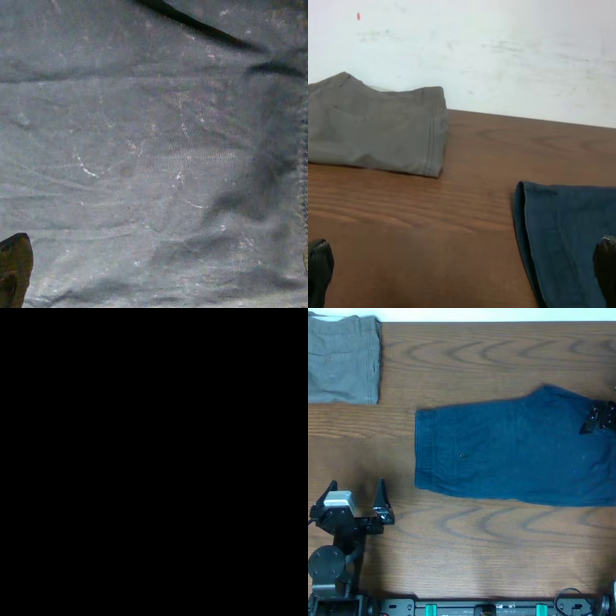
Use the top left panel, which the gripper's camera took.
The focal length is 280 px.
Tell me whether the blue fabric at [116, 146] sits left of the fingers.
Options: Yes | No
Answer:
Yes
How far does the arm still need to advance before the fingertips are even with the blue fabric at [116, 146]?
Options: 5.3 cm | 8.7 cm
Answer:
8.7 cm
